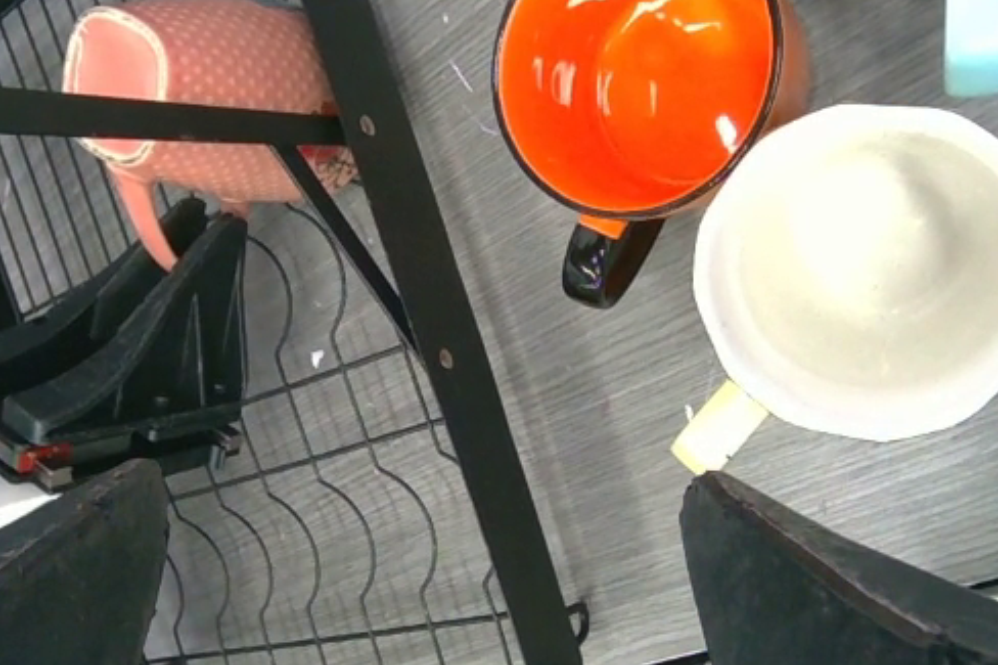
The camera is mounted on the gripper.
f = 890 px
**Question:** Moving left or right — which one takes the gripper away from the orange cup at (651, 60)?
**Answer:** Left

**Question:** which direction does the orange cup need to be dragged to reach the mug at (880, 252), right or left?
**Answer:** Right

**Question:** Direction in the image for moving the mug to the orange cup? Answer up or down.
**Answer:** Up

